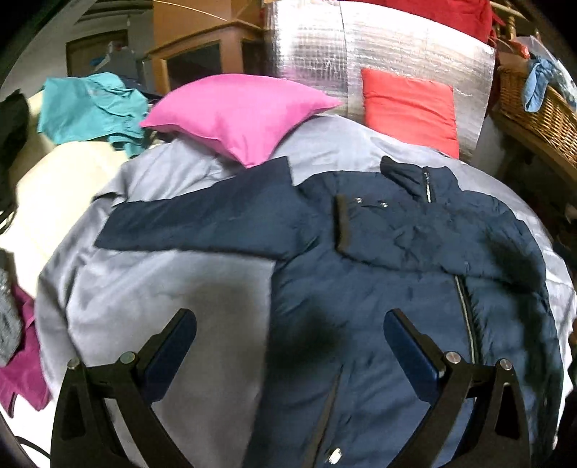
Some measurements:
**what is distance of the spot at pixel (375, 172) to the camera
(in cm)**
Roughly 38.3 centimetres

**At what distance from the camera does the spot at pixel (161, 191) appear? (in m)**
Roughly 0.409 metres

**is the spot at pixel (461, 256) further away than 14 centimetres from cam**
Yes

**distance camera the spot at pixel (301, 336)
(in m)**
Roughly 0.191 metres

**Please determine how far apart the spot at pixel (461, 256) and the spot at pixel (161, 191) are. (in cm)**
Roughly 56.0 centimetres

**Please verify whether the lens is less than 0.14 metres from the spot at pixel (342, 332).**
No

